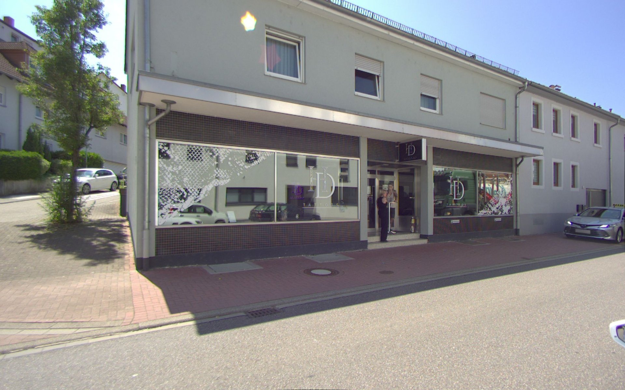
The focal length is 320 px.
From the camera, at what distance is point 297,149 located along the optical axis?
882 cm

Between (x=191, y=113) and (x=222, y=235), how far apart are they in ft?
9.20

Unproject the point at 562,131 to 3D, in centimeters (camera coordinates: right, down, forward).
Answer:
(1348, -347, 1743)

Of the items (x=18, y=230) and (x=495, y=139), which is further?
(x=495, y=139)

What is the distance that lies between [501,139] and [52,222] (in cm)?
1560

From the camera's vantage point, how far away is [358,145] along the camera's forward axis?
986 cm

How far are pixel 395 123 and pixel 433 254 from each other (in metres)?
3.78

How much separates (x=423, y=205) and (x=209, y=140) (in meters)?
7.72

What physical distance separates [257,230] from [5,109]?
22026mm

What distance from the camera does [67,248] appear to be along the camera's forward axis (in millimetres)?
7505

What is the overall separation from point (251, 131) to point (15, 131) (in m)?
21.6

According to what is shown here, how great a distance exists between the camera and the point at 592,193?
65.2 feet

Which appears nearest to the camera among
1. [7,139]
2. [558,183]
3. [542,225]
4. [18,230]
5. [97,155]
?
[18,230]

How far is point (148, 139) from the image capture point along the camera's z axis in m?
6.83

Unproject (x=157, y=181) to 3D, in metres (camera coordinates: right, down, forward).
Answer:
(-3.40, -0.33, 6.91)

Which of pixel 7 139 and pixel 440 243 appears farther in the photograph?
pixel 7 139

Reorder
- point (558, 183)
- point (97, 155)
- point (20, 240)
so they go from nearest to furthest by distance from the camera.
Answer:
point (20, 240) → point (558, 183) → point (97, 155)

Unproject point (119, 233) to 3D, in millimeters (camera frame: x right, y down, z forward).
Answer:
(-5519, 983, 9059)

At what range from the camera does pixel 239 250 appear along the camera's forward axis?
780 centimetres

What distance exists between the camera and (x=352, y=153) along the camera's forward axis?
9.82 m

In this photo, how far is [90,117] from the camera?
11402 mm

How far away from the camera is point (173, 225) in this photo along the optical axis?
23.2ft

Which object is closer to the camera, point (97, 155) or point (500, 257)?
point (500, 257)
